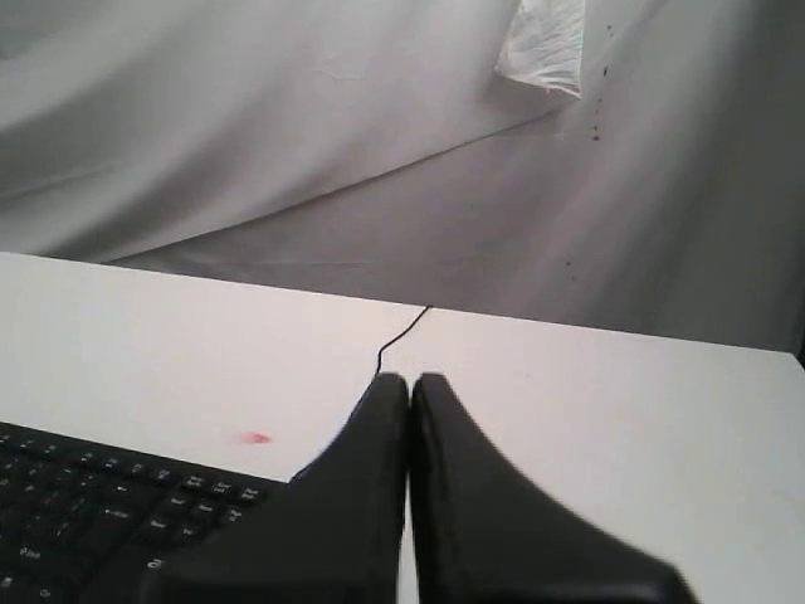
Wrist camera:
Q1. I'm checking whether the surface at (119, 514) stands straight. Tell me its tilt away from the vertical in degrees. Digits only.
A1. 87

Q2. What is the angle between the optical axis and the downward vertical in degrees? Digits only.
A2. 67

